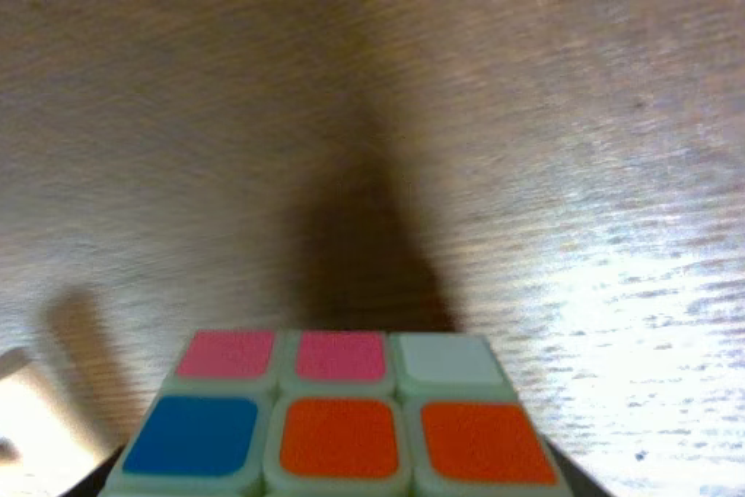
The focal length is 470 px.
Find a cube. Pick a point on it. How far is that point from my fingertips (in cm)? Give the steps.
Where the fingertips would meet: pixel (321, 434), depth ≈ 9.5 cm
Cube: pixel (337, 445), depth ≈ 6.3 cm
Forward = object depth − fingertip depth = 6.3 − 9.5 = -3.2 cm
Right of the fingertips ≈ 0.2 cm
Down from the fingertips ≈ -1.0 cm
Distance = √(forward² + right² + down²) = √((-3.2)² + 0.2² + (-1.0)²) = 3.4 cm
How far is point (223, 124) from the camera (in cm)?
9.2
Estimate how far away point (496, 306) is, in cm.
10.2
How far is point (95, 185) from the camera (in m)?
0.103
